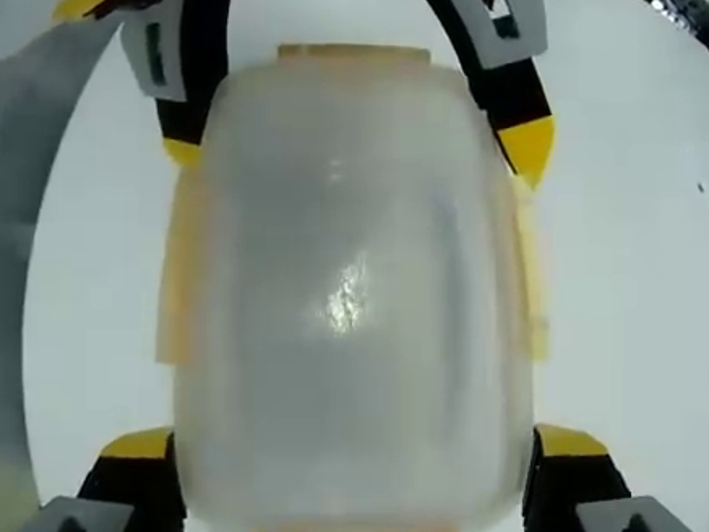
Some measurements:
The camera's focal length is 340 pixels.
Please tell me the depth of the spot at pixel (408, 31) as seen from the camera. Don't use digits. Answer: nine inches
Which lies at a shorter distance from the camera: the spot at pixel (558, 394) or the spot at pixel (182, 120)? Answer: the spot at pixel (182, 120)
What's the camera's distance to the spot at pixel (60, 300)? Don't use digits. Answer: six inches
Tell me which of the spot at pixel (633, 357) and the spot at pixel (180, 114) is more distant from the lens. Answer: the spot at pixel (633, 357)
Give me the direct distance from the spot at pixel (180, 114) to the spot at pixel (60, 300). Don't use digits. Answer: six inches
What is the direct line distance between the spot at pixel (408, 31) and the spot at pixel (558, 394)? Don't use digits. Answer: eleven inches
